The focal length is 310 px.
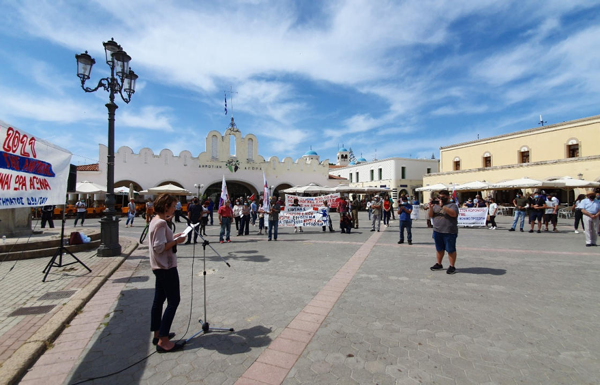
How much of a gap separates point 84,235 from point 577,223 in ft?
61.4

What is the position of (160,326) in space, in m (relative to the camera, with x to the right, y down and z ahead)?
(-1.50, 1.44, 3.36)

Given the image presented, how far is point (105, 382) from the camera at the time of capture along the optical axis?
2770mm

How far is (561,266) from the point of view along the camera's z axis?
683 cm

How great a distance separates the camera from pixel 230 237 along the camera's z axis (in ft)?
42.9

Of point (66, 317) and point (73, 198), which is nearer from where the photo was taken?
point (66, 317)

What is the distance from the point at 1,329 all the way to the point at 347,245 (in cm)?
820

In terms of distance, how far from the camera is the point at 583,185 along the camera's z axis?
66.9 feet

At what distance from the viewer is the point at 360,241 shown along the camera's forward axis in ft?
36.1

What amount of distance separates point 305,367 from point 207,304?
2.25 m

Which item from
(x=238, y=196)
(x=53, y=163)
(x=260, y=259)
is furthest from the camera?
(x=238, y=196)

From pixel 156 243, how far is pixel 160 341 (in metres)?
1.05

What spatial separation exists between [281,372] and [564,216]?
26.7 metres

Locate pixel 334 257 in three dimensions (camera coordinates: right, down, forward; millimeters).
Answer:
(889, 1701, 8156)

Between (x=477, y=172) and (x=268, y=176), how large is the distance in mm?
22523

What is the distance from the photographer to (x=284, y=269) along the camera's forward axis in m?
6.83

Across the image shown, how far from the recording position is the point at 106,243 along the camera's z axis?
8125 mm

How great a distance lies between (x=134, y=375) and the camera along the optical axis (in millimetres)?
2883

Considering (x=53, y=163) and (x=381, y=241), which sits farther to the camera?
(x=381, y=241)

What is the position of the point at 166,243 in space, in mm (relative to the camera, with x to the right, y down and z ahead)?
(-1433, 548, 3346)

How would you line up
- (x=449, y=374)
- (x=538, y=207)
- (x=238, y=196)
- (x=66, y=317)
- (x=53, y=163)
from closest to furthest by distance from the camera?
1. (x=449, y=374)
2. (x=66, y=317)
3. (x=53, y=163)
4. (x=538, y=207)
5. (x=238, y=196)

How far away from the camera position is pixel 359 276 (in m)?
6.14

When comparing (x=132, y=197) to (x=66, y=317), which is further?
(x=132, y=197)
